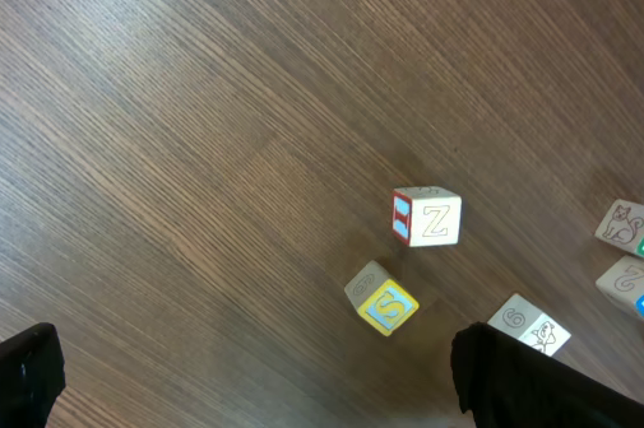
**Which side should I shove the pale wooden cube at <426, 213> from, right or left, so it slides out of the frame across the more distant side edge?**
right

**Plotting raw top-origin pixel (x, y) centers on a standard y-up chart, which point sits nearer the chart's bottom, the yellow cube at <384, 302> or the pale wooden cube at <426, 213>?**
the pale wooden cube

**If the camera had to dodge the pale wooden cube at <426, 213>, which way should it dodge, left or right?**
left

